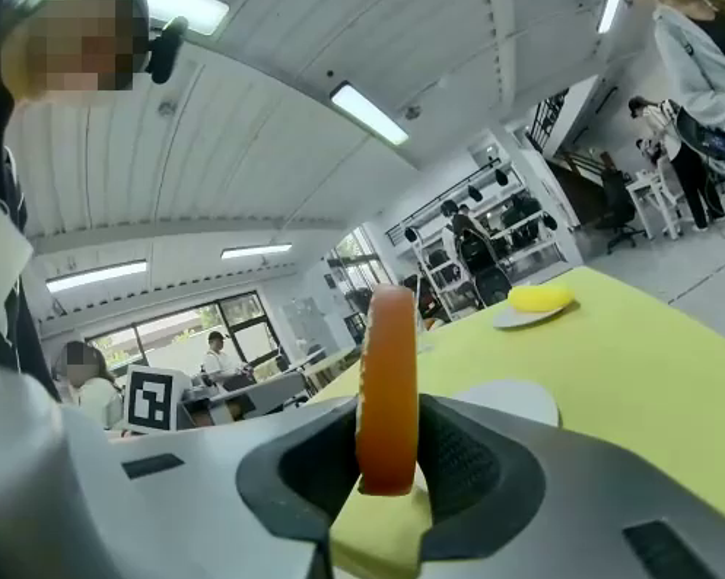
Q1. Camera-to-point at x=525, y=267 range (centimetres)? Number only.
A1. 330

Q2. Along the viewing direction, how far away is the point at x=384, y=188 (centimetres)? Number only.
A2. 400

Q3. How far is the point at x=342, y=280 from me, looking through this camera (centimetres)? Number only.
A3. 567

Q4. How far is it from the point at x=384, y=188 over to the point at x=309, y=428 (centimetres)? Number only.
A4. 442

